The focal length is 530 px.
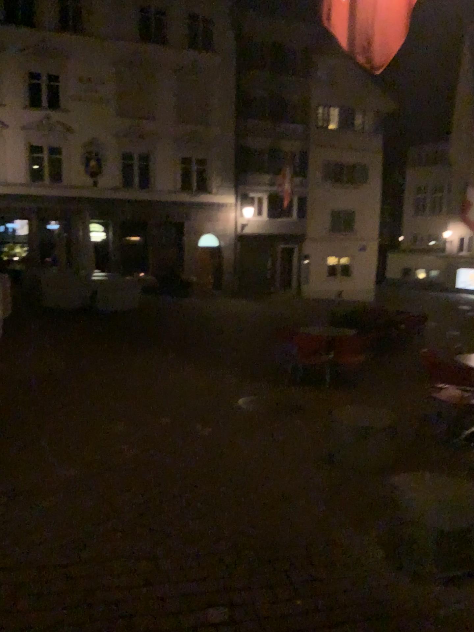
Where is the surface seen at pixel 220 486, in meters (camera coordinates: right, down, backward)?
(-0.11, 1.22, -3.64)

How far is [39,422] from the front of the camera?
4633 millimetres

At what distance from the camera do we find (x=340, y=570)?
273 centimetres

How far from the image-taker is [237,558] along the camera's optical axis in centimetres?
278

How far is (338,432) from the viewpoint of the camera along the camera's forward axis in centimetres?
493

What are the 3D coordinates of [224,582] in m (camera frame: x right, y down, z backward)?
(-0.05, 1.32, -2.57)

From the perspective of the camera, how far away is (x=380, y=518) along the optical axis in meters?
3.27

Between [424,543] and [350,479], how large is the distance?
117cm

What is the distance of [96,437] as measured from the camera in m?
4.41

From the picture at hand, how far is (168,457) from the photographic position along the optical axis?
13.5 feet

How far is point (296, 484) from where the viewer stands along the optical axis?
378 cm

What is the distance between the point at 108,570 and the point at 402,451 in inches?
104

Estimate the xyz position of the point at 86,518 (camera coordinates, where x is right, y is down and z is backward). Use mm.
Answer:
(-863, 1208, -3057)

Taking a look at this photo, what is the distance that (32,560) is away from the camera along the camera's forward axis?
104 inches
